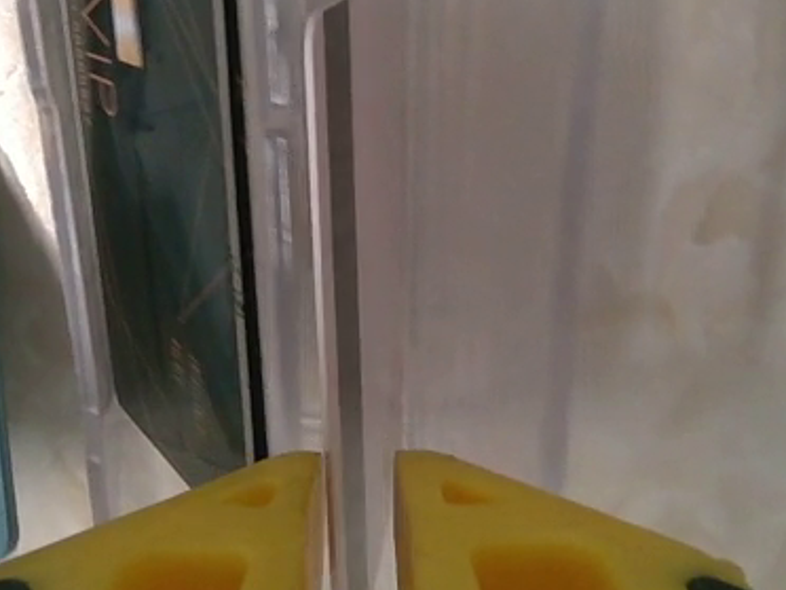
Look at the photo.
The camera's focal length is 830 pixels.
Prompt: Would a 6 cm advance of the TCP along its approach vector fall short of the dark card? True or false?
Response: false

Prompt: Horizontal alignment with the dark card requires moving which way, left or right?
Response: left

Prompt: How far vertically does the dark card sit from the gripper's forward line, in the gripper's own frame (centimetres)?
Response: up: 4.5

